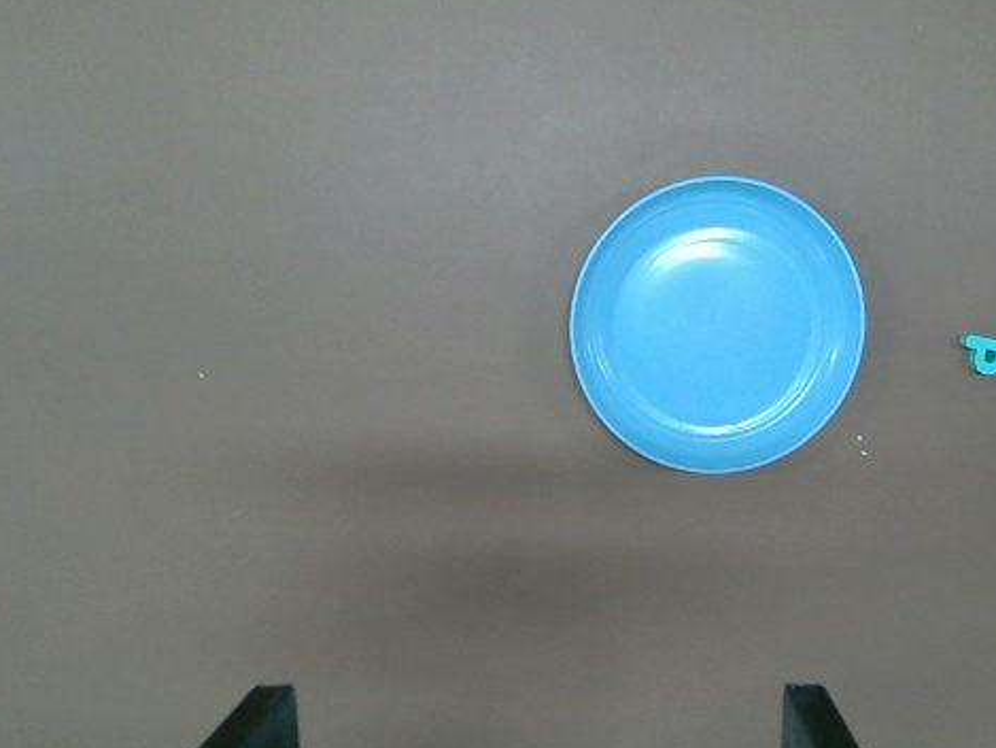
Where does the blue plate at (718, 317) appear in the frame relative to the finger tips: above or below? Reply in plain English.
In the frame, the blue plate at (718, 317) is above the finger tips.
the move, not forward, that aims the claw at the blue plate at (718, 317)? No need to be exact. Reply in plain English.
In the wrist camera view, aligning the jaws with the blue plate at (718, 317) takes a move of 4 inches right and 3 inches up.
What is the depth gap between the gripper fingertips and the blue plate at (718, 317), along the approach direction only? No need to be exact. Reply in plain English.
Along where the gripper points, the separation between its tips and the blue plate at (718, 317) is 16 inches.
